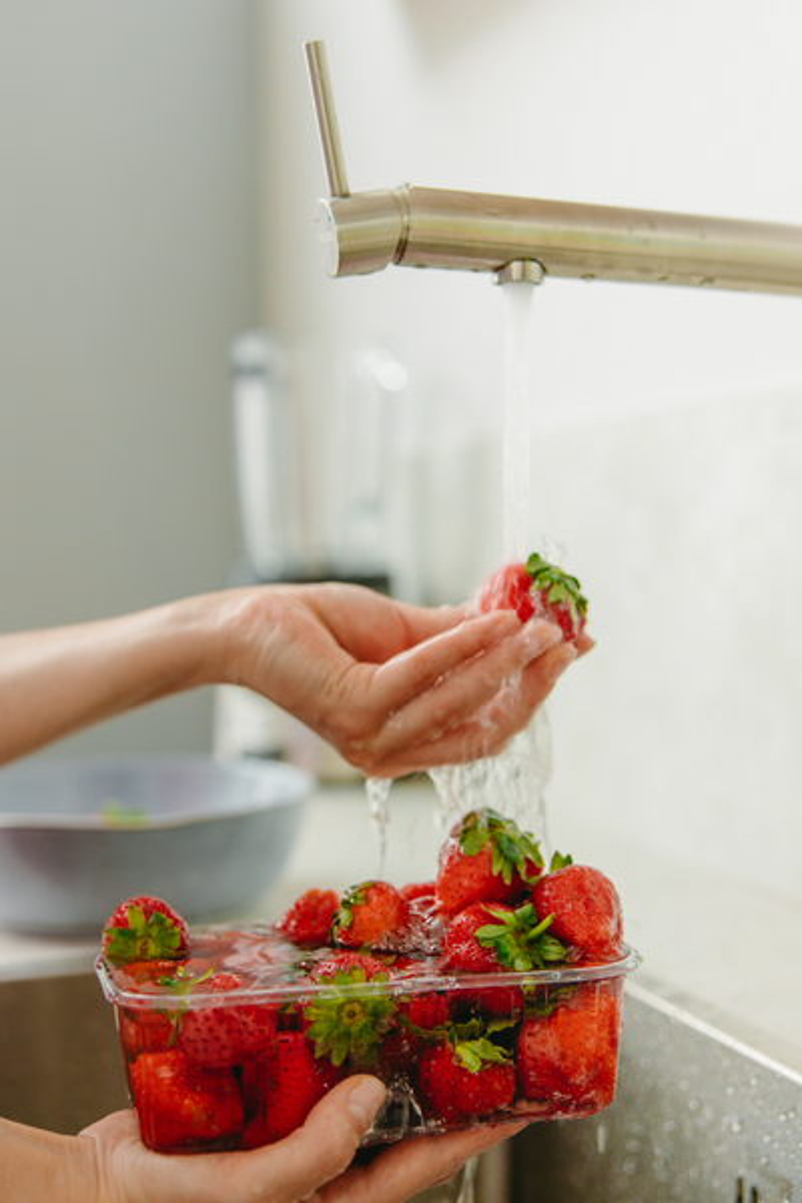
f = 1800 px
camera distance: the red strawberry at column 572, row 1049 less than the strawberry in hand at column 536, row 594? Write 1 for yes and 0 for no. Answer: 1
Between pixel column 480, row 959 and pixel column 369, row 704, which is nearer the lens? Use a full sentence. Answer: Out of pixel column 369, row 704 and pixel column 480, row 959, closest to the camera is pixel column 480, row 959.
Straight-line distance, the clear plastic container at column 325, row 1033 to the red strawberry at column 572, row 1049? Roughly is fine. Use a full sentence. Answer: The straight-line distance between the clear plastic container at column 325, row 1033 and the red strawberry at column 572, row 1049 is 8 cm.
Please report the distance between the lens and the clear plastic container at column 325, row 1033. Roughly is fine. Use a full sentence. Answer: The distance from the camera to the clear plastic container at column 325, row 1033 is 58 cm.
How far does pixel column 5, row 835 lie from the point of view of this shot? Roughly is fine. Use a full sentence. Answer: Seen from the camera, pixel column 5, row 835 lies at a depth of 85 cm.
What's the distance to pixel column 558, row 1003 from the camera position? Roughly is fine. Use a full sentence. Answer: Measured from the camera, pixel column 558, row 1003 is 60 cm away.
